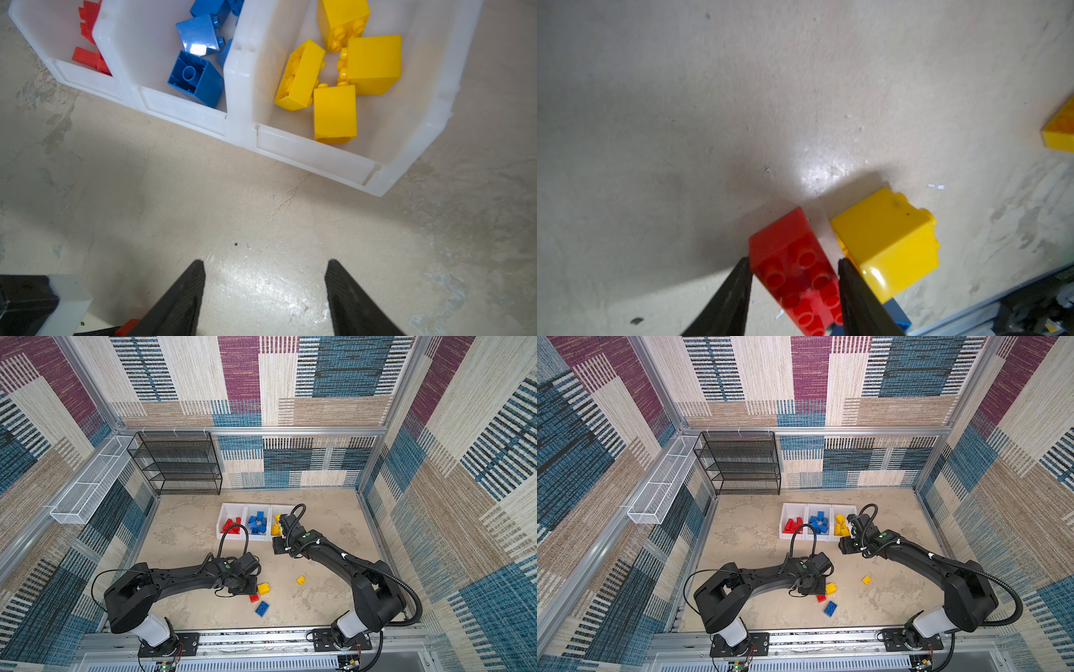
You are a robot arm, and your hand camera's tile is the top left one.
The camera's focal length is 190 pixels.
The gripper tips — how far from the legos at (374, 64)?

6.4 inches.

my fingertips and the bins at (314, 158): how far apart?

3.4 inches.

